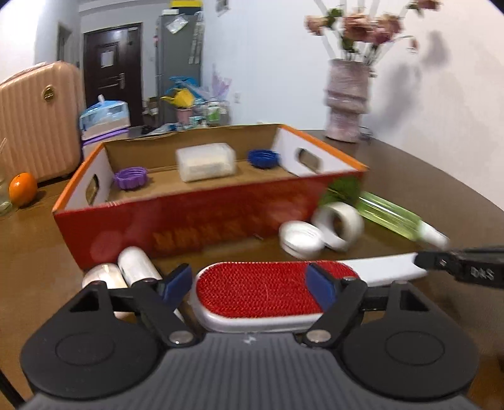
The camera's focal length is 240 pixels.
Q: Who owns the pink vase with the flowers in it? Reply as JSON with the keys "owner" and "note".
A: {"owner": null, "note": "The photo can't show who owns the vase."}
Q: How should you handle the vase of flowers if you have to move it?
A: Grip its body gently, keep it upright
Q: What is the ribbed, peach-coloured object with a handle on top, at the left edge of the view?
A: A suitcase
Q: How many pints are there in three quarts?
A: There are six pints in three quarts.
Q: How wide should I open the fingers to get around the blue cap at [263, 157]?
A: Around 2.2 inches, I'd say.
